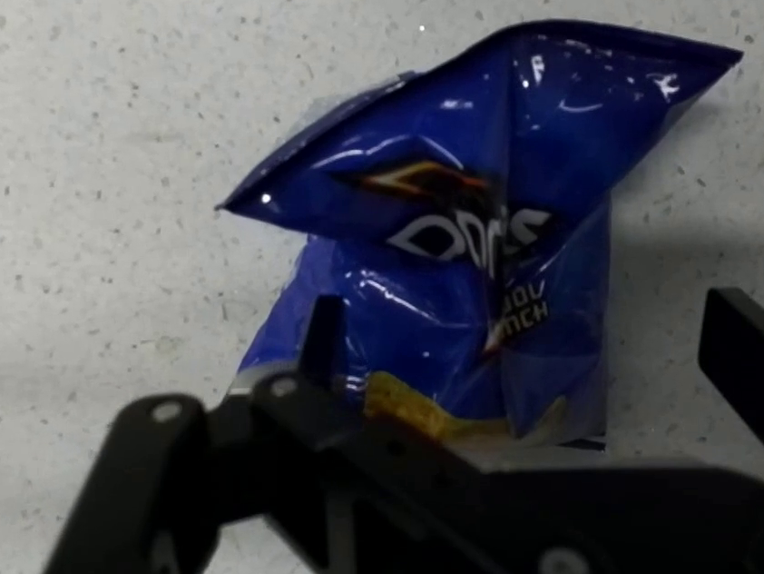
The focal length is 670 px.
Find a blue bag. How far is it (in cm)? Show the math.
Pixel: (439, 286)
Endpoints: (416, 413), (502, 29)
Span in pixels = sqrt((502 - 416)^2 + (413 - 29)^2) = 394 px
Real span: about 9.4 cm
Depth = focal length * real span / span in pixels = 670 * 9.4 / 394 = 16.0 cm
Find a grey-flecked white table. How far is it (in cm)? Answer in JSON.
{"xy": [40, 195], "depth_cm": 21.5}
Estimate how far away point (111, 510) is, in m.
0.087
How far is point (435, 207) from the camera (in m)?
0.158
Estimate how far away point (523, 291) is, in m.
0.171
